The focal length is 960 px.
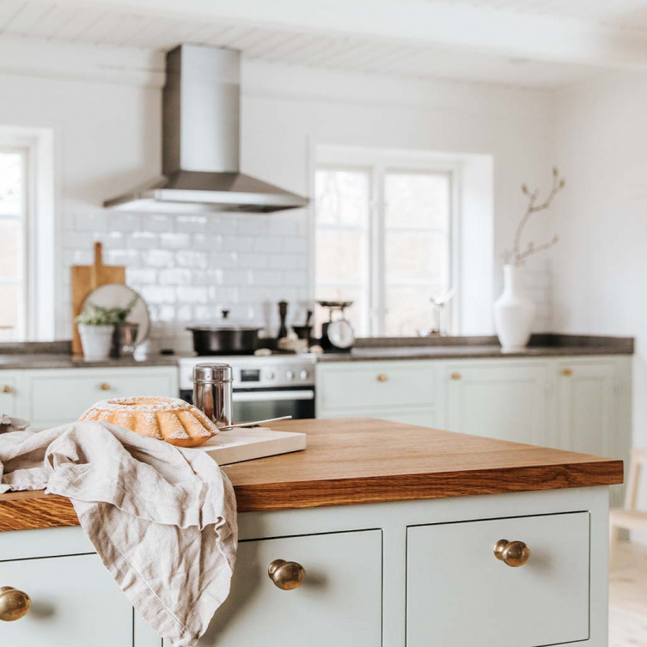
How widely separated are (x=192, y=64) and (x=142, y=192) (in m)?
0.84

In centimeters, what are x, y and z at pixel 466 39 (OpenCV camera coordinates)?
(67, -133, 449)

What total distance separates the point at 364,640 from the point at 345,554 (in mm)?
134

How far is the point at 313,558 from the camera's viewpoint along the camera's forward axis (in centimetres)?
141

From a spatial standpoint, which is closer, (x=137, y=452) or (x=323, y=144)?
(x=137, y=452)

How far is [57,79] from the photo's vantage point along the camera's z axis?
500 centimetres

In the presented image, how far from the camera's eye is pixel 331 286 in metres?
5.88

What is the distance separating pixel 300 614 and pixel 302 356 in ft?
11.2

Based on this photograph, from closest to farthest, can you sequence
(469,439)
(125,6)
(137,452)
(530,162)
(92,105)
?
(137,452), (469,439), (125,6), (92,105), (530,162)

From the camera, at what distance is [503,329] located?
5.78 metres

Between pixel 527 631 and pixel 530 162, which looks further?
pixel 530 162

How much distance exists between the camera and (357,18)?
4271mm

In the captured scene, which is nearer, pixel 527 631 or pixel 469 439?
pixel 527 631

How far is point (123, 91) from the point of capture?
5144 mm

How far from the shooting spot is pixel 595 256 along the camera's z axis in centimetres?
587

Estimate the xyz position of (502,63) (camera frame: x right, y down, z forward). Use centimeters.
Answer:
(102, -148, 547)

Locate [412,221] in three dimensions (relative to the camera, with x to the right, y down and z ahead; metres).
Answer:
(0.57, -0.66, 6.18)

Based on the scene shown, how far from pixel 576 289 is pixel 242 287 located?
2144 mm

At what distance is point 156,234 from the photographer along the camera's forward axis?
519cm

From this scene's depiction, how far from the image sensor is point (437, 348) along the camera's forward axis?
5.69 metres

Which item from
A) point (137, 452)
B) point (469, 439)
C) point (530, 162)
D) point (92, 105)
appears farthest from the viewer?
point (530, 162)

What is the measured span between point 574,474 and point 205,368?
2.22ft

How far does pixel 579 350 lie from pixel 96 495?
15.1 feet
